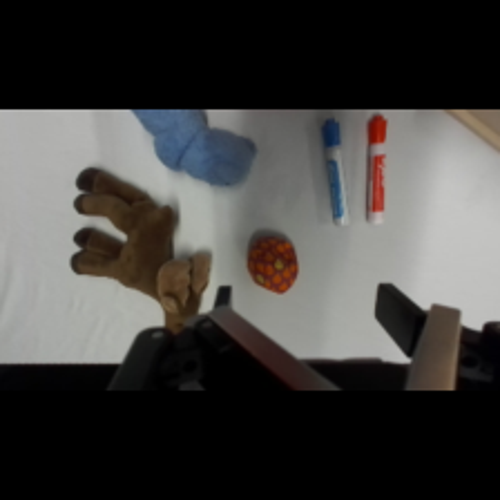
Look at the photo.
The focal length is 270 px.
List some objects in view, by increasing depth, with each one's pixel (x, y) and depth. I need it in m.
blue plush toy: [184, 139]; 0.267 m
red marker: [378, 126]; 0.298 m
blue marker: [331, 128]; 0.299 m
orange patterned ball: [273, 264]; 0.318 m
brown plush toy: [146, 262]; 0.319 m

